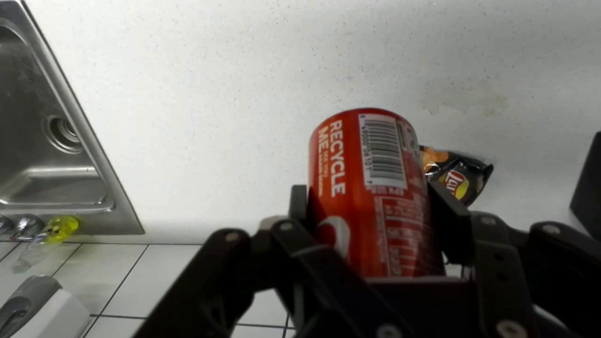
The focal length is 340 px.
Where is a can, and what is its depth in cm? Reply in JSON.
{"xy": [365, 187], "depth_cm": 14.0}
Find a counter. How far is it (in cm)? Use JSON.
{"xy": [211, 118], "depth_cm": 65.4}
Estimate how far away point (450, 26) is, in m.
0.507
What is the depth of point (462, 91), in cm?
55.7
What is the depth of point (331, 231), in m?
0.137
